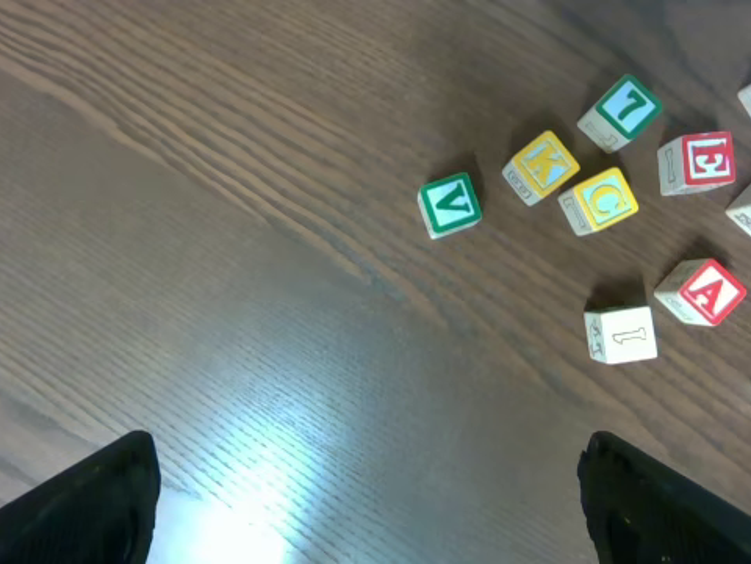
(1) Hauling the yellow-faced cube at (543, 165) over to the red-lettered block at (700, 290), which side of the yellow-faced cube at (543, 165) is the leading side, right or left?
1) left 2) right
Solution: 2
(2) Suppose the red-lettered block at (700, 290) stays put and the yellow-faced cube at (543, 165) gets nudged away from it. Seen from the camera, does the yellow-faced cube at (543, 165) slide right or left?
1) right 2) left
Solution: 2
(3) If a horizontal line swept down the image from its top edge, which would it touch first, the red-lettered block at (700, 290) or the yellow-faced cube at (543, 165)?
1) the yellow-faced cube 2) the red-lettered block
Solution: 1
